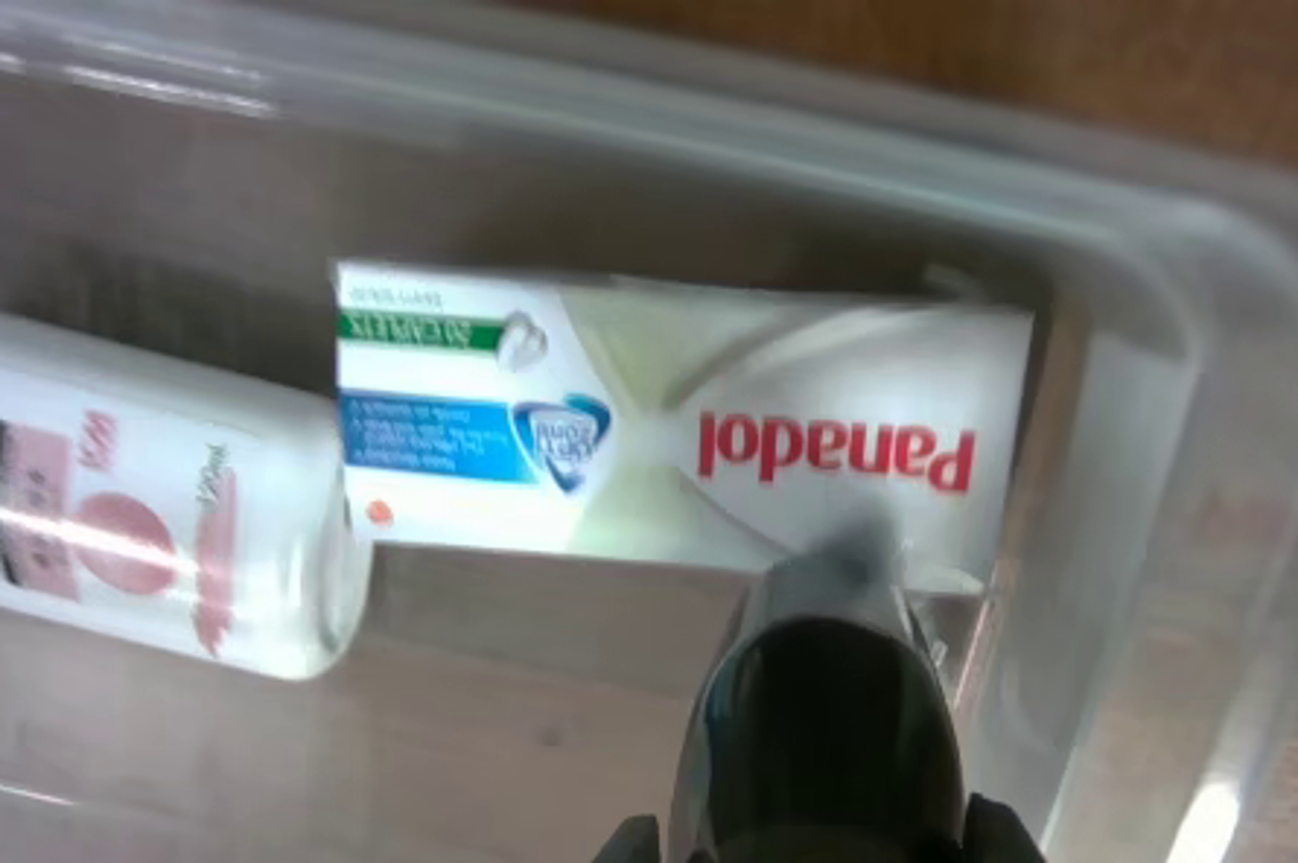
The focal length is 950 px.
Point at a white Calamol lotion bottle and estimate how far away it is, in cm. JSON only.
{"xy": [88, 482], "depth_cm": 18.1}
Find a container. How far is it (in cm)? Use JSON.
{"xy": [167, 841], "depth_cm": 24.8}
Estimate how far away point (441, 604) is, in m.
0.220
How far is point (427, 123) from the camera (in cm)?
18.9
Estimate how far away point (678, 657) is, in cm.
21.8
